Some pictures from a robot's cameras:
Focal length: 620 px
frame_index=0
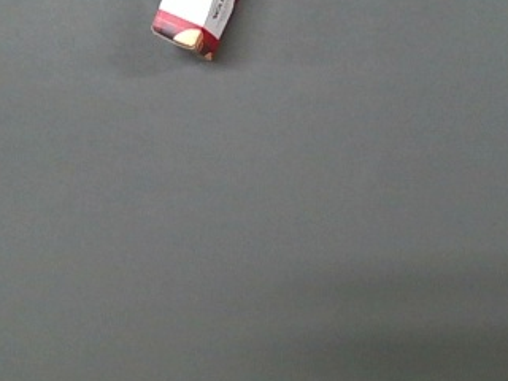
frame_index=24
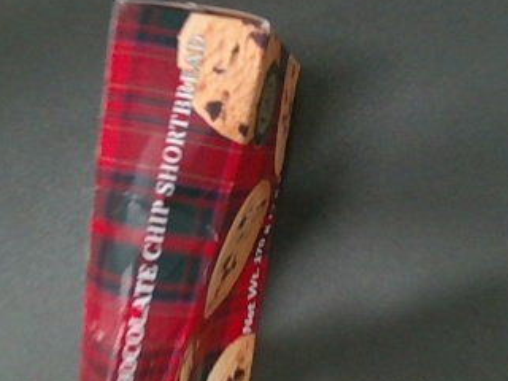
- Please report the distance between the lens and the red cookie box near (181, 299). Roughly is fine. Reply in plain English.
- From where the picture was taken, the red cookie box near (181, 299) is about 158 millimeters away.
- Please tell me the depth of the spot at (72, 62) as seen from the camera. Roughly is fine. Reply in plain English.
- The camera sees the spot at (72, 62) at a depth of 244 millimeters.
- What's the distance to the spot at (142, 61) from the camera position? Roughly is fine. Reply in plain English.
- Seen from the camera, the spot at (142, 61) lies at a depth of 149 millimeters.
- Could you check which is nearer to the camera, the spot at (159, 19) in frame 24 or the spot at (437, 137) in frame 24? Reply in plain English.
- The spot at (159, 19) in frame 24 and the spot at (437, 137) in frame 24 differ in depth, and the closer of them is the spot at (159, 19) in frame 24.
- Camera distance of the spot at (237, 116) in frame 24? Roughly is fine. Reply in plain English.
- The camera is separated from the spot at (237, 116) in frame 24 by 155 millimeters.
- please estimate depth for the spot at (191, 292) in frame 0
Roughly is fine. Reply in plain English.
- The distance from the camera to the spot at (191, 292) in frame 0 is 606 millimeters.
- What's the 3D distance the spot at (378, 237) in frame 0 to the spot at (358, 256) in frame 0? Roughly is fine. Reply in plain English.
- distance from the spot at (378, 237) in frame 0 to the spot at (358, 256) in frame 0 is roughly 27 millimeters
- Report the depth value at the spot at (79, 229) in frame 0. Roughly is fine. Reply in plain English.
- The camera is separated from the spot at (79, 229) in frame 0 by 600 millimeters.
